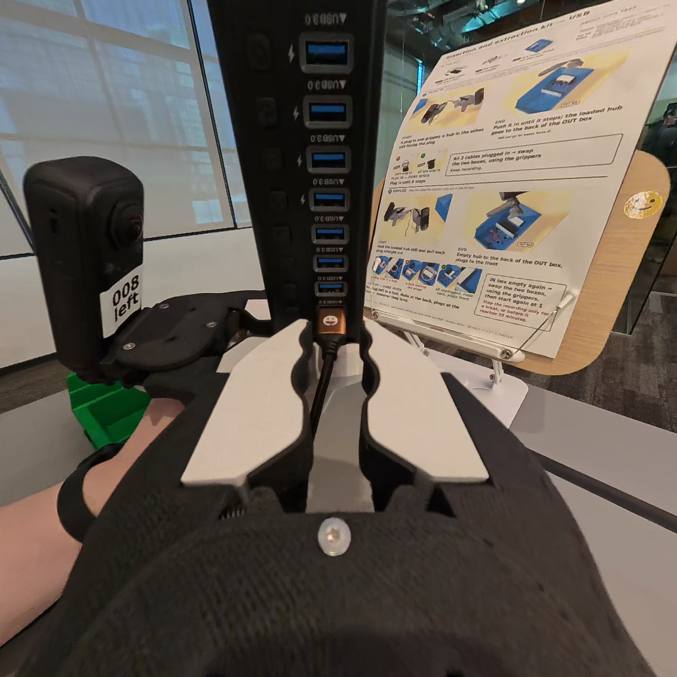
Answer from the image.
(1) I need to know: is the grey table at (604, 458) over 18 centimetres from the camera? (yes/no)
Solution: Yes
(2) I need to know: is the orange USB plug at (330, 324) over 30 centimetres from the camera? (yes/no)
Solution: No
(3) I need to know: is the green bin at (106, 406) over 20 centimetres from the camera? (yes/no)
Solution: Yes
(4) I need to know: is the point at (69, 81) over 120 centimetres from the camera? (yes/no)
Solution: Yes
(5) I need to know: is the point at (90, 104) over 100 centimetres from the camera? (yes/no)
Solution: Yes
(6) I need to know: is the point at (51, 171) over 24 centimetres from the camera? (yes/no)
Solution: No
